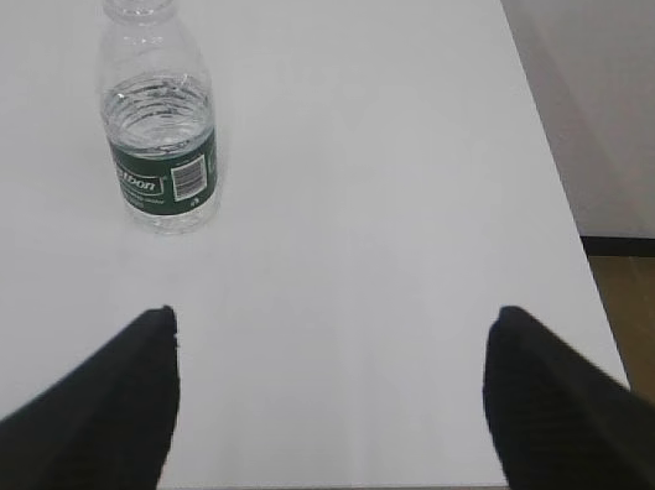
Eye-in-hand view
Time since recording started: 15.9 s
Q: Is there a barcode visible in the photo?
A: Yes
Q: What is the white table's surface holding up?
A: A clear plastic bottle
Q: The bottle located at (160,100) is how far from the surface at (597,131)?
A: ~34.1 in.
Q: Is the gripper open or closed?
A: Open
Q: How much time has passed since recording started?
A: 15.9 s
